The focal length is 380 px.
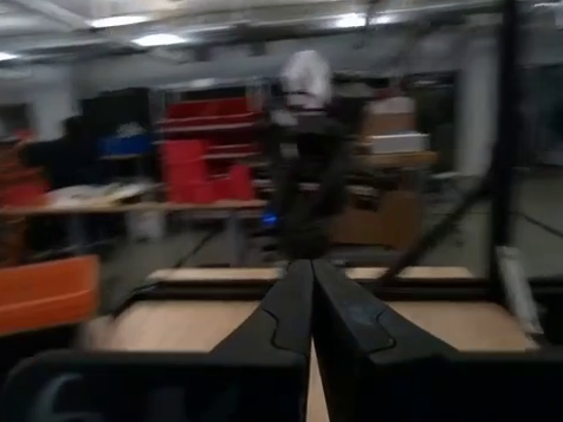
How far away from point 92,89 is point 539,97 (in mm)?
5383

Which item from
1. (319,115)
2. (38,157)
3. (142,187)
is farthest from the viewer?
(38,157)

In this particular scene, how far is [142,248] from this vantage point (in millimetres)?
3920

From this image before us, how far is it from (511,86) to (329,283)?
704 mm

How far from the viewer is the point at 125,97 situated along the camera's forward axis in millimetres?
4185

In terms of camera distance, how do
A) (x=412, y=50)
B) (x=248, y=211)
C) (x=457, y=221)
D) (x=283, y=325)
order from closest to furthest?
(x=283, y=325), (x=457, y=221), (x=248, y=211), (x=412, y=50)

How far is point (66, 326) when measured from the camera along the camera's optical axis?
0.28 meters

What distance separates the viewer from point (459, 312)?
0.69 m

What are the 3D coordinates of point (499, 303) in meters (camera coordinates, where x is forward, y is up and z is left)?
(0.711, -0.173, -0.409)

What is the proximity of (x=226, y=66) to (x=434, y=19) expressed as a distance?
257.0 cm

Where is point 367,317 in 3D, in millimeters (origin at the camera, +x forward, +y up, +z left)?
(71, -20, -16)

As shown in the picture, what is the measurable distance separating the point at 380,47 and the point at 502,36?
4368 millimetres

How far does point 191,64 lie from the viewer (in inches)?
195.22

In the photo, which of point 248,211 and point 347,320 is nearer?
point 347,320

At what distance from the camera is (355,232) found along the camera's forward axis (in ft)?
8.32

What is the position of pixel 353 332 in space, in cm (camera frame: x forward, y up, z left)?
(7.0, -2.2, -1.3)

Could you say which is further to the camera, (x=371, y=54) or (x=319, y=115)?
(x=371, y=54)

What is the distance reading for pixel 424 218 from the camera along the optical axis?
8.260 feet

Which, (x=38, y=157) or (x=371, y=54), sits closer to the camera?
(x=38, y=157)

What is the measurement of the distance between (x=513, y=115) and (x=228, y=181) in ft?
6.15

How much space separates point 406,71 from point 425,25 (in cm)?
55.2

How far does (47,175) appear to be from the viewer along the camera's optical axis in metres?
3.89

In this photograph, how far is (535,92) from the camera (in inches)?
166.66
